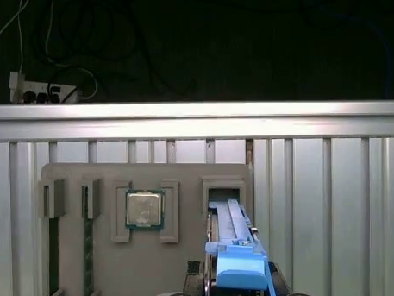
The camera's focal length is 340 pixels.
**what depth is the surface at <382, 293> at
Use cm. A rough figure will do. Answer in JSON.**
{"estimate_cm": 34}

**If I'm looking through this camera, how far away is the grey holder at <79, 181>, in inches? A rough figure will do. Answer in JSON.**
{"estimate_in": 13}

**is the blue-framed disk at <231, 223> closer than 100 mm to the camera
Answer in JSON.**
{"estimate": false}

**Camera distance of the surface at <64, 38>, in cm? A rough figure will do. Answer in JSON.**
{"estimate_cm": 119}

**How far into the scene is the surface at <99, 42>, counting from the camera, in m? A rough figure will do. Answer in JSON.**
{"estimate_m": 1.19}

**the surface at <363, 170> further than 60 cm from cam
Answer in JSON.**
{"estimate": false}

